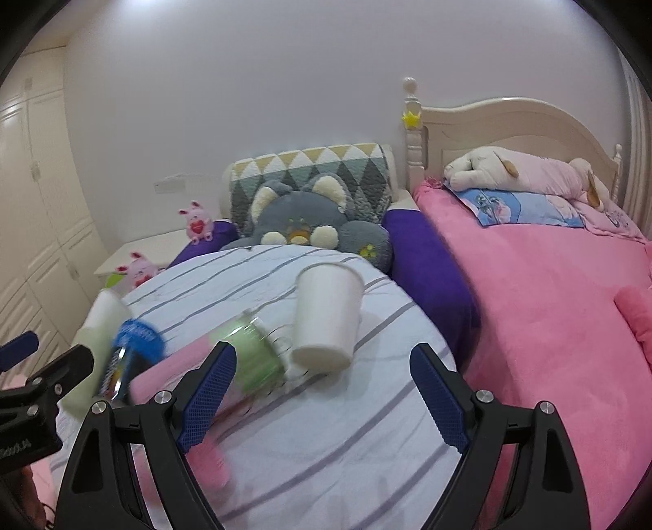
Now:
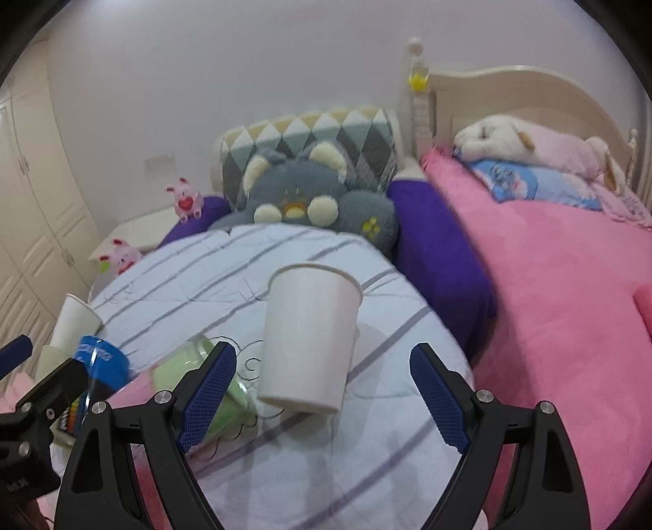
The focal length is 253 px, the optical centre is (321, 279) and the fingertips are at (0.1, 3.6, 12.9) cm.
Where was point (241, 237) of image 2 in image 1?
[262, 253]
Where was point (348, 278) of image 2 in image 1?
[356, 275]
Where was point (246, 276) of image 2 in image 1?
[270, 282]
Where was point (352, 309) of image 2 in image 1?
[358, 299]
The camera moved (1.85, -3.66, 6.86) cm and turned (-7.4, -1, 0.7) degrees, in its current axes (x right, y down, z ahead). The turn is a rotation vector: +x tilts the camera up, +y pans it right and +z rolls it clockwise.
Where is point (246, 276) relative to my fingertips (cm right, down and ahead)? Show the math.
Same point in image 1: (270, 282)
Lens distortion: small
Corrected for the turn = (270, 282) rotated by (7.4, 1, -0.7) degrees = (274, 250)
Disparity in x = 274 - 246 = 28 px
Pixels from centre = 274 - 321 = -47 px
Depth = (focal length * move right - pixels from centre * move ahead) / disparity = (253 * 1.85 - (-47) * 6.86) / 28 = (468.05 - (-322.42)) / 28 = 790.47 / 28 = 28.2 cm
Right of the camera ≈ -8.6 cm
Down from the camera ≈ -0.4 cm
From the fingertips = (right, down, depth) - fingertips = (-8.6, -0.4, 28.2) - (0.1, 3.6, 12.9) = (-8.7, -4.0, 15.3) cm
Would closing now pinch that exact spot? no
